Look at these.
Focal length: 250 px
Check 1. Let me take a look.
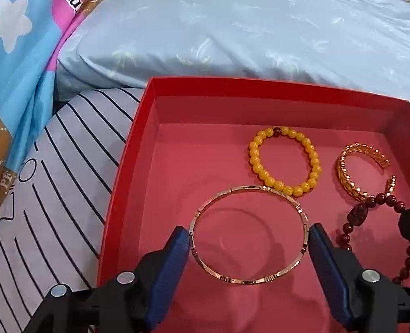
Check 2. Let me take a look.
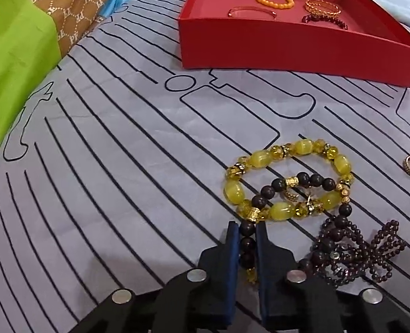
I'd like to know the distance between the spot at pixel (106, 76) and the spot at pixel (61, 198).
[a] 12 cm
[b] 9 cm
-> a
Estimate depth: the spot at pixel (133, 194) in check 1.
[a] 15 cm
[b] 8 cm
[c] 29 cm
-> a
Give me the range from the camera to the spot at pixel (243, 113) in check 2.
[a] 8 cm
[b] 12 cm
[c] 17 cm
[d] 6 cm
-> c
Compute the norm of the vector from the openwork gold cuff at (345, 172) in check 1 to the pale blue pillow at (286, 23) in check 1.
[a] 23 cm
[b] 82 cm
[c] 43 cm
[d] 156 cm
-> a
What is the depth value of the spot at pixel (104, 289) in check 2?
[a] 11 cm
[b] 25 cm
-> a
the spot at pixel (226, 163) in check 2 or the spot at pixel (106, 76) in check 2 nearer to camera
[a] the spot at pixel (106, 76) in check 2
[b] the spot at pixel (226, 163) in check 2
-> b
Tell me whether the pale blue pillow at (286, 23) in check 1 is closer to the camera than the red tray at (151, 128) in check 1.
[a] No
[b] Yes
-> a
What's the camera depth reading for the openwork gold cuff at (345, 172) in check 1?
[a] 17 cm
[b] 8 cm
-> a
